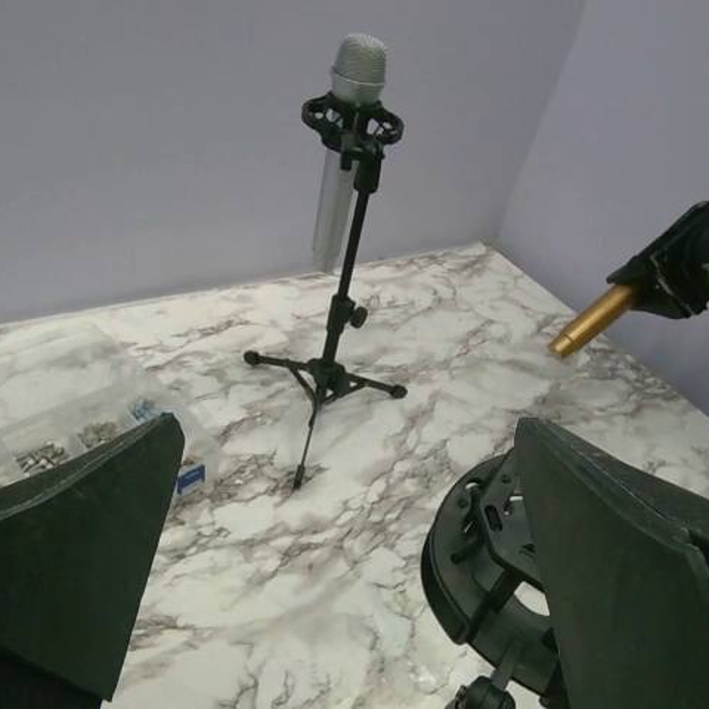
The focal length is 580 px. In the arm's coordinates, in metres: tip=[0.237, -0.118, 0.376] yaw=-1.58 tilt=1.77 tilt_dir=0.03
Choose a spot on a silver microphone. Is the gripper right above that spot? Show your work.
Silver microphone: at (358, 73)
Spot straight below the gripper: below the image
Gap right in the image ~ -0.006 m
Gap up in the image ~ 0.431 m
Image right, in the arm's axes = (cos(yaw), sin(yaw)) = (cos(-1.58), sin(-1.58)) = (-0.009, -1.000)
Image up, in the arm's axes = (-sin(yaw), cos(yaw)) = (1.000, -0.009)
Move = gap right * image right + gap up * image up = -0.006 * (-0.009, -1.000) + 0.431 * (1.000, -0.009) = (0.431, 0.002) m
Goal = tip + move = (0.237, -0.118) + (0.431, 0.002) = (0.668, -0.116) m
Distance to move = sqrt(0.431**2 + 0.002**2) = 0.431 m
Lined up (within 0.02 m)? 0.431 >= 0.02, so no
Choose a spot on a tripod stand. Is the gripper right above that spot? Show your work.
Tripod stand: at (358, 132)
Spot straight below the gripper: below the image
Gap right in the image ~ 0.003 m
Gap up in the image ~ 0.411 m
Image right, in the arm's axes = (cos(yaw), sin(yaw)) = (cos(-1.58), sin(-1.58)) = (-0.009, -1.000)
Image up, in the arm's axes = (-sin(yaw), cos(yaw)) = (1.000, -0.009)
Move = gap right * image right + gap up * image up = 0.003 * (-0.009, -1.000) + 0.411 * (1.000, -0.009) = (0.411, -0.007) m
Goal = tip + move = (0.237, -0.118) + (0.411, -0.007) = (0.648, -0.125) m
Distance to move = sqrt(0.411**2 + (-0.007)**2) = 0.411 m
Lined up (within 0.02 m)? 0.411 >= 0.02, so no
